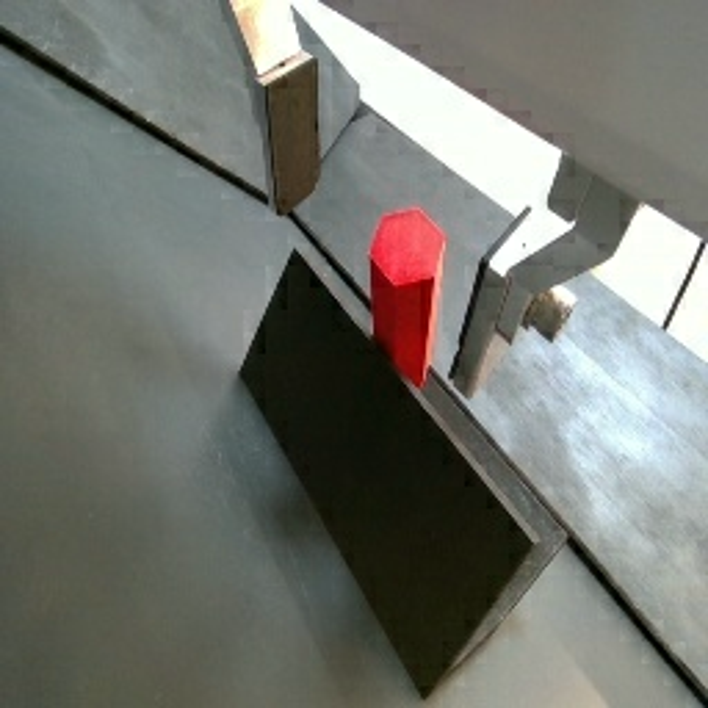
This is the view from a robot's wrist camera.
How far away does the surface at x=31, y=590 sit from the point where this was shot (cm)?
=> 8.2 cm or so.
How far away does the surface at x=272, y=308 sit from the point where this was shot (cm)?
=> 18.1 cm or so.
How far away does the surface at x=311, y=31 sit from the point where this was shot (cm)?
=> 56.5 cm or so.
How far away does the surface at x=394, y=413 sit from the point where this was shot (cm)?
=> 14.1 cm or so.
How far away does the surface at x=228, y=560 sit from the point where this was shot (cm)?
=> 11.6 cm or so.
